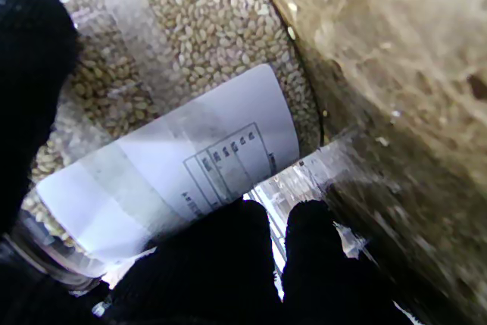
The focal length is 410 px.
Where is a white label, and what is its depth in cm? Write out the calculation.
Location: (179, 167)
Edges: (66, 230), (287, 107)
Size in pixels = √((287 − 66)² + (230 − 107)²) = 253 px
True size ≈ 6.0 cm
Distance = focal length × true size / size in pixels = 410 × 6.0 / 253 = 9.7 cm
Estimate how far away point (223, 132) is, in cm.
9.8
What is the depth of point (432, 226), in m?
0.08
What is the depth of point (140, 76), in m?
0.09
